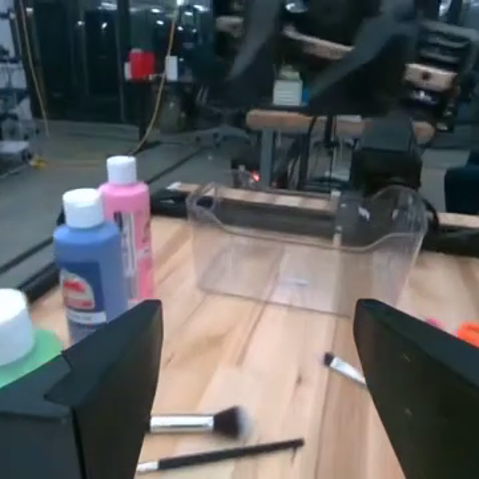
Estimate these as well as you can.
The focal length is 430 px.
(1) If someone wrongly assumed the blue bottle at [88, 253] and the green bottle at [5, 347] were equally far from the camera, would they underestimate or overestimate how big the green bottle at [5, 347] is compared with the blue bottle at [88, 253]?
Solution: overestimate
(2) Sideways bump of the pink bottle at [124, 192] with the gripper: leading edge is right or left, camera view?
Solution: left
